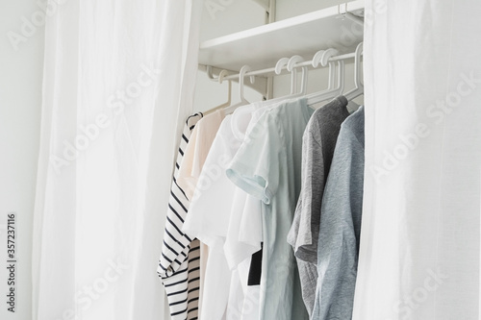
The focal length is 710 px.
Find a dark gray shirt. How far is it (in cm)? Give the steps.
Pixel: (315, 190)
Edge pixels: (309, 313), (330, 102)
Apparent span = √((330 − 309)² + (313 − 102)²) = 212 px
Real span ≈ 51.9 cm
Distance from the camera = focal length × real span / apparent span = 710 × 51.9 / 212 = 173.8 cm
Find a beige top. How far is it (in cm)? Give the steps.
Pixel: (198, 151)
Edge pixels: (183, 189), (216, 110)
Apparent span = √((216 − 183)² + (189 − 110)²) = 86 px
Real span ≈ 25.1 cm
Distance from the camera = focal length × real span / apparent span = 710 × 25.1 / 86 = 207.2 cm
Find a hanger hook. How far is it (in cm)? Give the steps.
Pixel: (359, 64)
Edge pixels: (359, 86), (360, 42)
Apparent span = √((360 − 359)² + (86 − 42)²) = 44 px
Real span ≈ 11.6 cm
Distance from the camera = focal length × real span / apparent span = 710 × 11.6 / 44 = 187.2 cm
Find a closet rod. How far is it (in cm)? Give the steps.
Pixel: (284, 67)
Edge pixels: (211, 77), (355, 54)
Apparent span = √((355 − 211)² + (77 − 54)²) = 146 px
Real span ≈ 46.8 cm
Distance from the camera = focal length × real span / apparent span = 710 × 46.8 / 146 = 227.6 cm
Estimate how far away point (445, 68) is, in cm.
153.5
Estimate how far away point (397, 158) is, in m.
1.571
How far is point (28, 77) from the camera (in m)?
2.564
